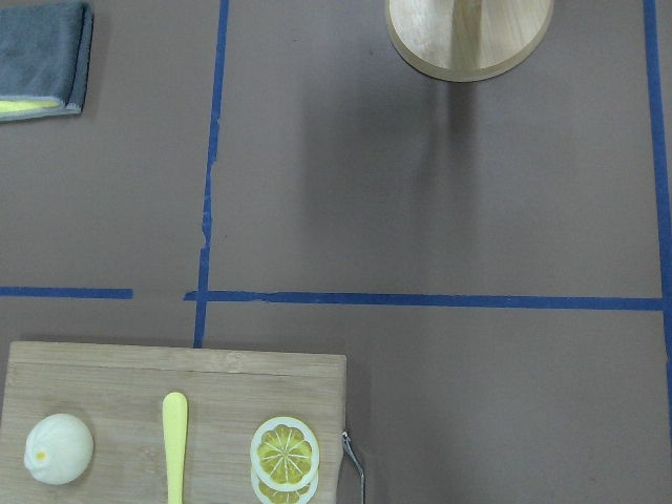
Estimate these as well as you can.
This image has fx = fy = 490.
What distance is pixel [158, 91] from the camera at? Roughly is fine. -> ~0.50 m
What distance is pixel [562, 292] from the camera at? Roughly is fine. -> ~0.40 m
What distance is pixel [417, 450] from the camera at? Roughly is fine. -> ~0.41 m
What distance is pixel [183, 154] from the camera at? Roughly is fine. -> ~0.49 m
What distance is pixel [165, 328] from the camera at? Roughly is fine. -> ~0.46 m
What distance is pixel [649, 466] from the camera at? Roughly is fine. -> ~0.38 m
How far apart are pixel [158, 91] and pixel [183, 154] in real space, point to point? Roughly is fine. -> ~0.08 m
